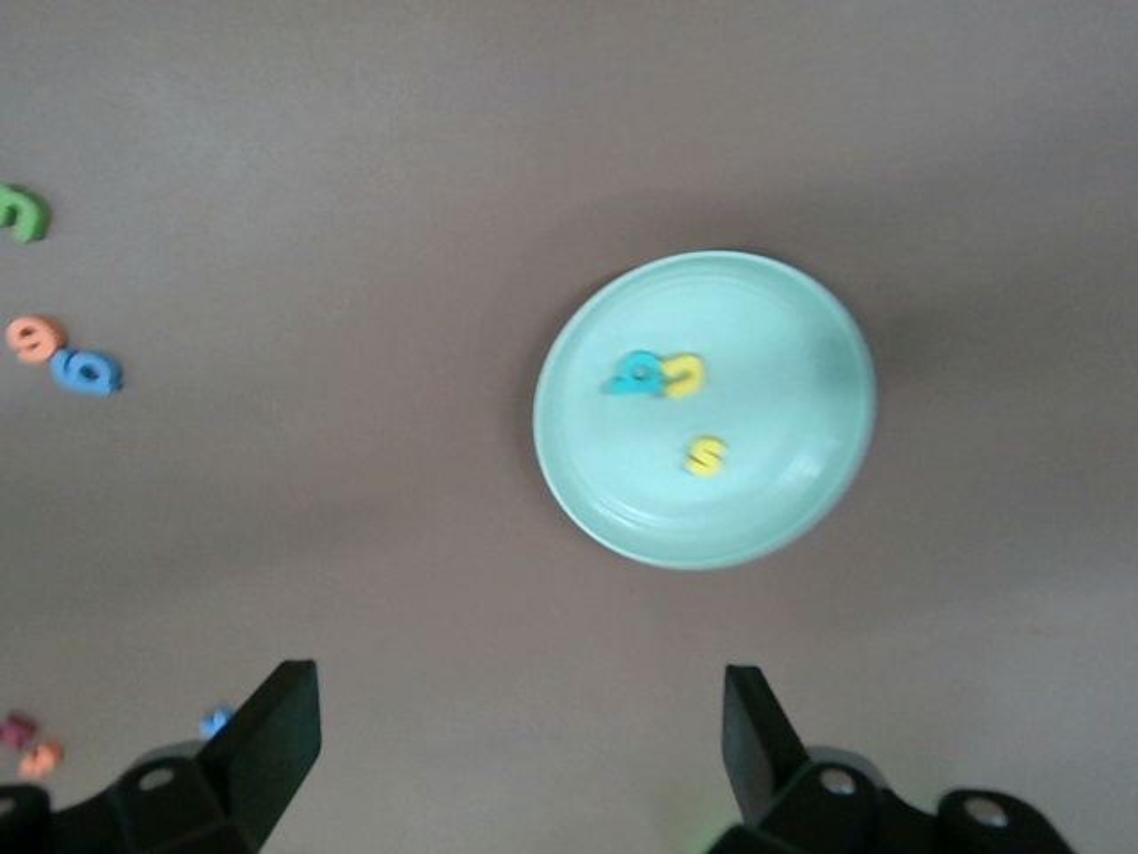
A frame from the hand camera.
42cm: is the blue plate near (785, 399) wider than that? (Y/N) N.
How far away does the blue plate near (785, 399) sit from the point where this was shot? Around 42.2cm.
